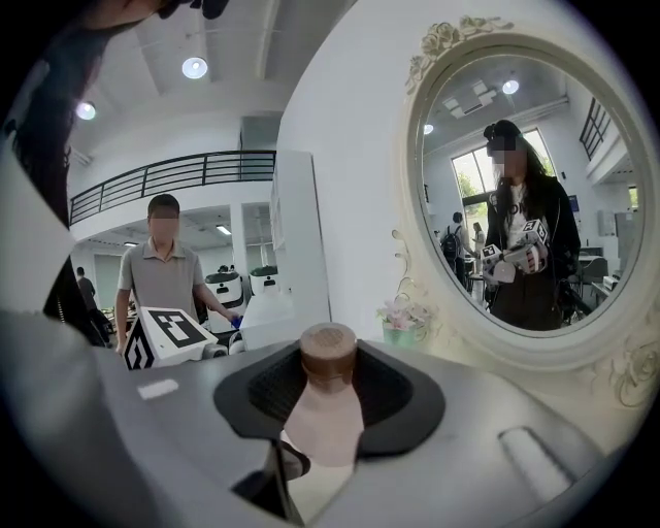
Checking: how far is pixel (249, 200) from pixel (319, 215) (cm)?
About 250.8 centimetres.
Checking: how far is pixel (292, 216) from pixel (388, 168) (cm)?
About 71.1 centimetres.
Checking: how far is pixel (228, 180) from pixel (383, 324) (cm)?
About 387.2 centimetres.
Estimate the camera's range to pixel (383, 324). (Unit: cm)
About 34.7 centimetres from the camera.
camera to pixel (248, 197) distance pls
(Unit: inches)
Maybe 109.1 inches.
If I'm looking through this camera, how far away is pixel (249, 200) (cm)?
Roughly 277.8 centimetres.
